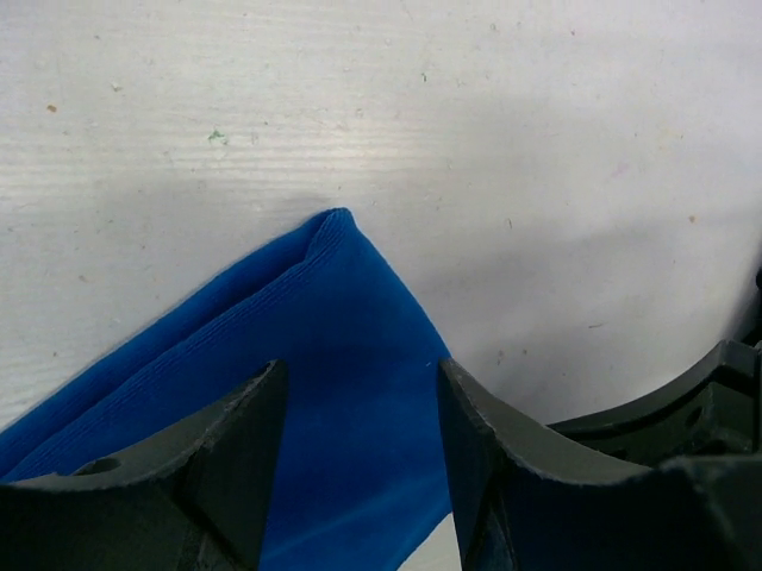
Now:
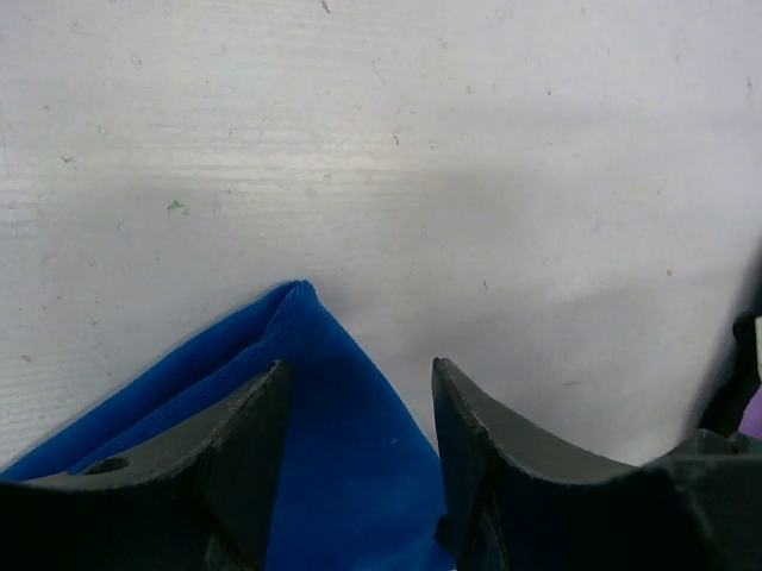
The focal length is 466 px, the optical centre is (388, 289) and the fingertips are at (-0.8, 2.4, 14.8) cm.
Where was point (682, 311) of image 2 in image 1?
[705, 258]
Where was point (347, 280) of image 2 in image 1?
[377, 213]
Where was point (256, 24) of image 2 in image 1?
out of view
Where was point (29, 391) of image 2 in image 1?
[84, 310]
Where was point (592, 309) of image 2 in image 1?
[615, 253]
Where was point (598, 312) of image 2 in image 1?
[621, 255]
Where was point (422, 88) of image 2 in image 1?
[448, 25]
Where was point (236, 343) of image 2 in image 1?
[281, 262]
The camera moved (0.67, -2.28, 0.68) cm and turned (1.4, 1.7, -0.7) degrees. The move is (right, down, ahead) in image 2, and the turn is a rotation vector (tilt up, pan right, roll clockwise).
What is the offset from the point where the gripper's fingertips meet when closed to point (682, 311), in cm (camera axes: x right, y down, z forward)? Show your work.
Same point in image 1: (705, 258)
Lens distortion: small
Without the rotation = (705, 258) rotated by (-1.4, -1.7, 0.7) degrees = (685, 274)
Parallax in y = 274 - 311 = -37 px
Pixels from centre = 274 - 289 = -15 px
Depth = (focal length × move down - pixels from centre × move ahead) / parallax = (466 × (-2.28) - (-15) × 0.68) / (-37) = (-1062.48 - (-10.2)) / (-37) = -1052.28 / (-37) = 28.4 cm
Right of the camera ≈ 18.2 cm
Down from the camera ≈ 1.3 cm
Offset = (right, down, depth) - fingertips = (18.2, 1.3, 28.4) - (-0.8, 2.4, 14.8) = (19.0, -1.1, 13.6) cm
Would the fingertips close on that exact spot? no
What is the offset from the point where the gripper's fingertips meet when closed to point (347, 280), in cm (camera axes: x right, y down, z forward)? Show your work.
Same point in image 1: (377, 213)
Lens distortion: small
Without the rotation = (377, 213) rotated by (-1.4, -1.7, 0.7) degrees = (364, 224)
Parallax in y = 224 - 280 = -56 px
Pixels from centre = 224 - 289 = -65 px
Depth = (focal length × move down - pixels from centre × move ahead) / parallax = (466 × (-2.28) - (-65) × 0.68) / (-56) = (-1062.48 - (-44.2)) / (-56) = -1018.28 / (-56) = 18.2 cm
Right of the camera = (x - centre x) × depth / focal length = (347 - 388) × 18.2 / 466 = -1.6 cm
Down from the camera = (y - centre y) × depth / focal length = (280 - 289) × 18.2 / 466 = -0.4 cm
Offset = (right, down, depth) - fingertips = (-1.6, -0.4, 18.2) - (-0.8, 2.4, 14.8) = (-0.8, -2.8, 3.4) cm
Would the fingertips close on that exact spot? no
